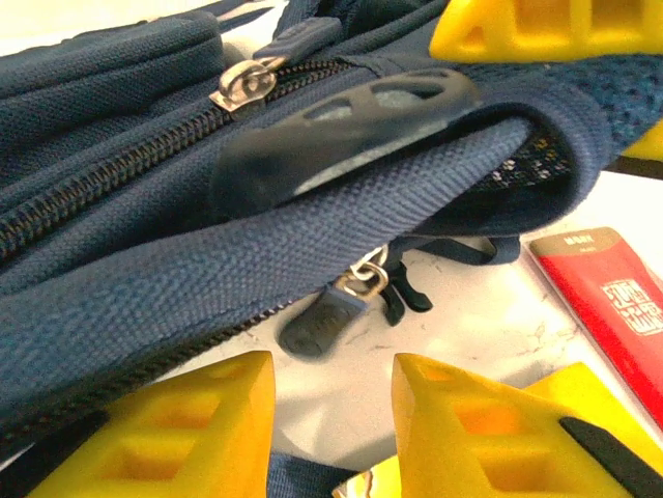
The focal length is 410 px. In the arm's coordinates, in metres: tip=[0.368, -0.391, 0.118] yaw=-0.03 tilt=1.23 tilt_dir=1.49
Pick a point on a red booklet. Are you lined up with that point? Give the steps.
Red booklet: pixel (606, 296)
Where the gripper would land if lowered straight down: (334, 373)
Offset right in the image ~ 0.184 m
Offset up in the image ~ 0.104 m
Image right, in the arm's axes = (cos(yaw), sin(yaw)) = (cos(-0.03), sin(-0.03)) = (1.000, -0.030)
Image up, in the arm's axes = (-sin(yaw), cos(yaw)) = (0.030, 1.000)
Move = offset right * image right + offset up * image up = 0.184 * (1.000, -0.030) + 0.104 * (0.030, 1.000) = (0.187, 0.098) m
Target = tip + move = (0.368, -0.391) + (0.187, 0.098) = (0.555, -0.293) m
Length of the move = sqrt(0.187**2 + 0.098**2) = 0.211 m
Lined up (within 0.02 m)? 0.211 >= 0.02, so no
